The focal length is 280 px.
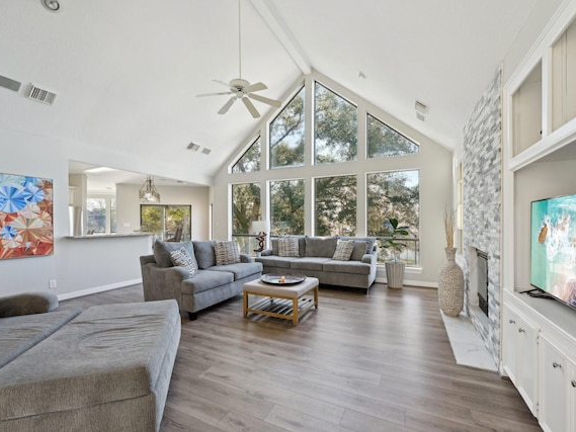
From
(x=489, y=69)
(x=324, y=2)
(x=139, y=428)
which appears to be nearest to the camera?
(x=139, y=428)

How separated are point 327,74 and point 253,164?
2.84m

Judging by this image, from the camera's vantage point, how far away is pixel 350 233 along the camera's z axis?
622 centimetres

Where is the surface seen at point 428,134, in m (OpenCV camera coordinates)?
(2.63, -1.53, 5.22)

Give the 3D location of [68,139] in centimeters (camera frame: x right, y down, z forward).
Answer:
(-359, -125, 450)

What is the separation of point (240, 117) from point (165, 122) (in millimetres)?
1802

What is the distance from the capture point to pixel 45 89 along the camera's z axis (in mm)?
3685

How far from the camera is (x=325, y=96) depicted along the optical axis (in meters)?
6.58

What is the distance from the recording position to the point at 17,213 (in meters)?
3.90

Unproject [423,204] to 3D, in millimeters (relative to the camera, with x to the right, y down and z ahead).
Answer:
(2682, -217, 5518)

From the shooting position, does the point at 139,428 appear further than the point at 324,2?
No

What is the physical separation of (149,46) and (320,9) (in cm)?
242

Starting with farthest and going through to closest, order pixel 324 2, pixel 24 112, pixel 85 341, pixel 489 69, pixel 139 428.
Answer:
pixel 24 112 → pixel 324 2 → pixel 489 69 → pixel 85 341 → pixel 139 428

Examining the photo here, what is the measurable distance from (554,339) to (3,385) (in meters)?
2.84

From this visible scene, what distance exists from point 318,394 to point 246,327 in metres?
1.45

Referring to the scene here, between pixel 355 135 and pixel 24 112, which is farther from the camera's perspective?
pixel 355 135

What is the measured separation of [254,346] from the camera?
2.77 metres

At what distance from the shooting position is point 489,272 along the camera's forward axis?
2.61m

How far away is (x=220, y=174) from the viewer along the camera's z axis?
7.88 m

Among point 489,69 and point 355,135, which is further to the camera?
point 355,135

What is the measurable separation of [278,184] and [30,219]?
4779 millimetres

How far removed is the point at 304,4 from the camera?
11.7 feet

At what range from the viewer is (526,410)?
6.06 ft
